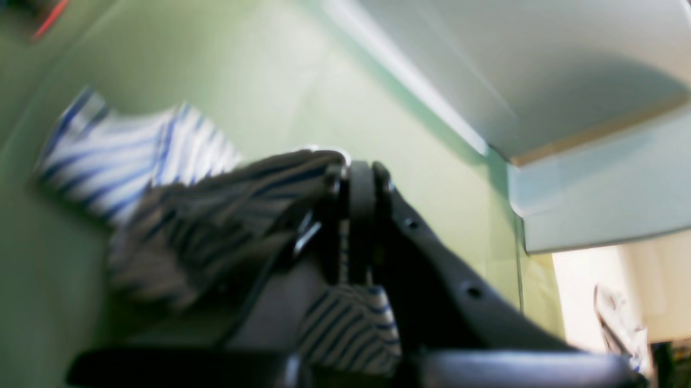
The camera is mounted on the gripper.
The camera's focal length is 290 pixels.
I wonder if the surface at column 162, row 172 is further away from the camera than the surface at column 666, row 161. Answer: nope
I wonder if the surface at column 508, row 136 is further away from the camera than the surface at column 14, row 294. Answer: yep
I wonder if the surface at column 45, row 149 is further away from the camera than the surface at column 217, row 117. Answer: nope
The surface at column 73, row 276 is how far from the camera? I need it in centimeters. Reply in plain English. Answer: The surface at column 73, row 276 lies at roughly 24.5 centimetres from the camera.
